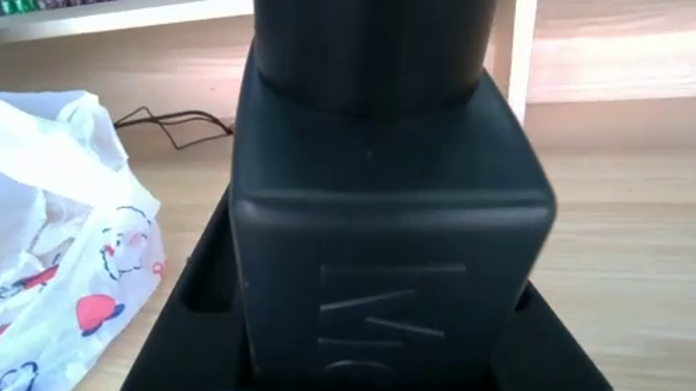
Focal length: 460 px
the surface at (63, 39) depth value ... 60.6 centimetres
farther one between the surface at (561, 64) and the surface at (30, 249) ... the surface at (561, 64)
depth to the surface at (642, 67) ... 52.6 centimetres
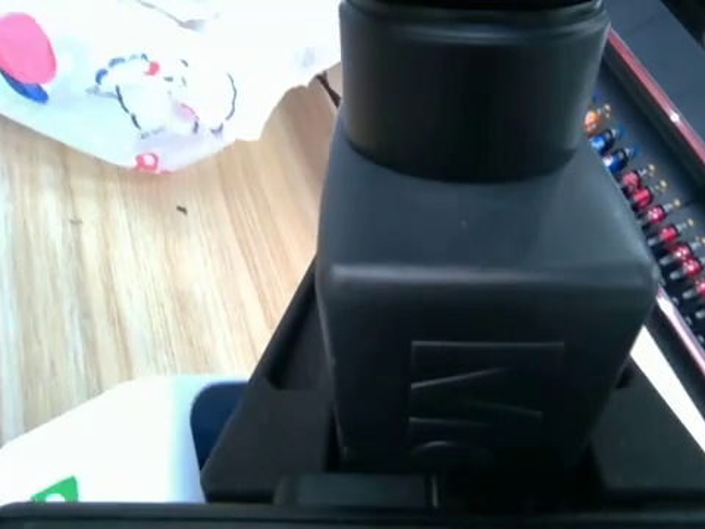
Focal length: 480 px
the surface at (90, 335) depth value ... 17.8 centimetres
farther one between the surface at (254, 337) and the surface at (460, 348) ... the surface at (254, 337)
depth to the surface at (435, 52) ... 5.2 centimetres
